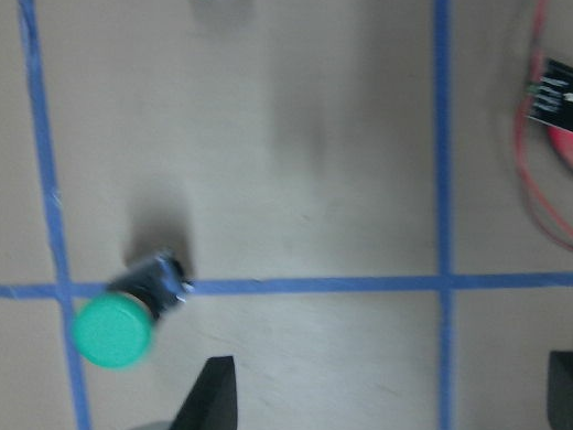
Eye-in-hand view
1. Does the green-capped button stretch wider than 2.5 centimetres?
Yes.
